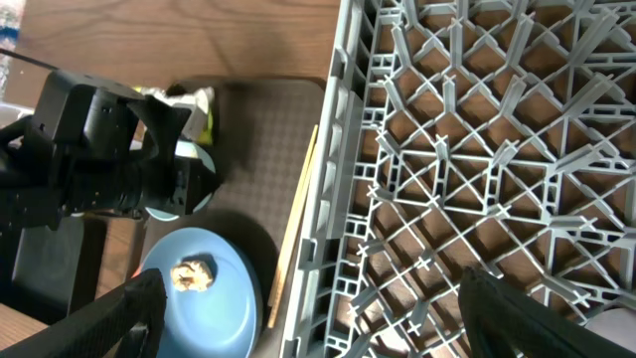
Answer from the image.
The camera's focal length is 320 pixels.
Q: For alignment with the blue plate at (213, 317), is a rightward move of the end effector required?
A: No
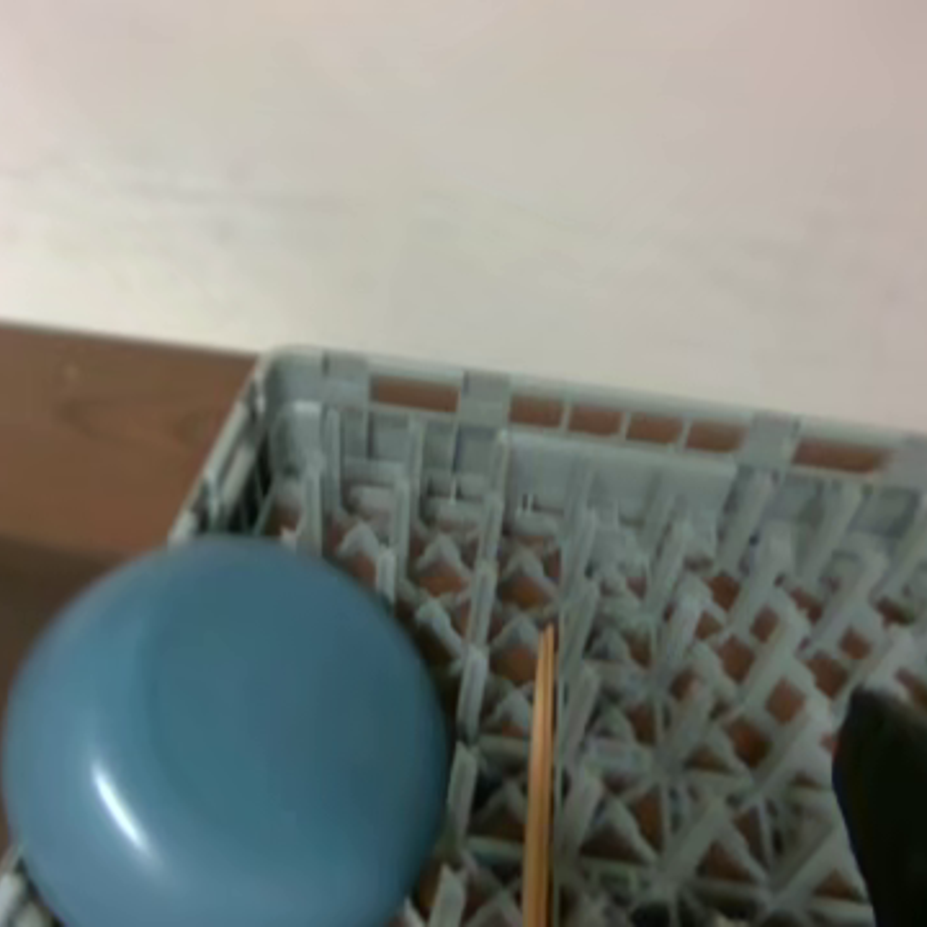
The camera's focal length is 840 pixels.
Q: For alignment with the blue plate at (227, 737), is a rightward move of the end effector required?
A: No
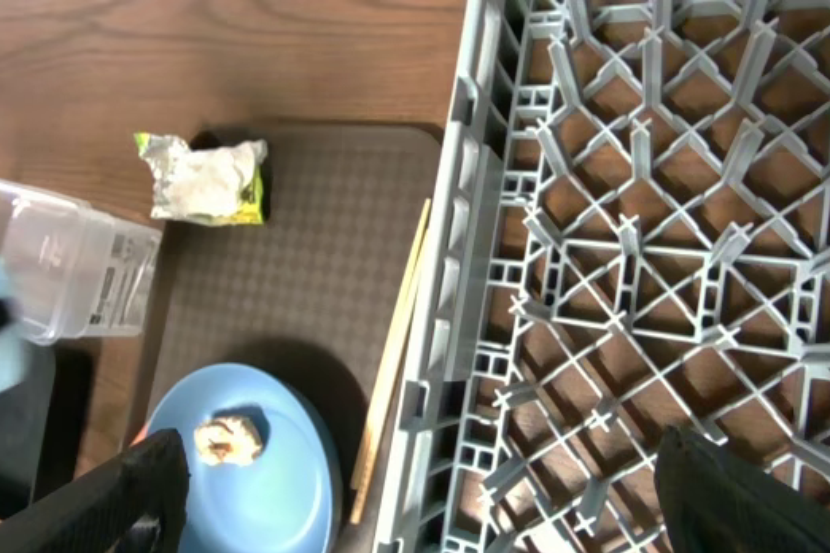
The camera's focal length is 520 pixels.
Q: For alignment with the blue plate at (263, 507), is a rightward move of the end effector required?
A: No
